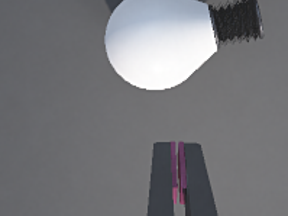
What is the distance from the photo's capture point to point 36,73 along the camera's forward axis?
0.32 metres

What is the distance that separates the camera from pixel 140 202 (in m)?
0.39

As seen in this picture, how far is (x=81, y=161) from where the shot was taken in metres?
0.36

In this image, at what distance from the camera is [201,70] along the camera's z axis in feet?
1.03
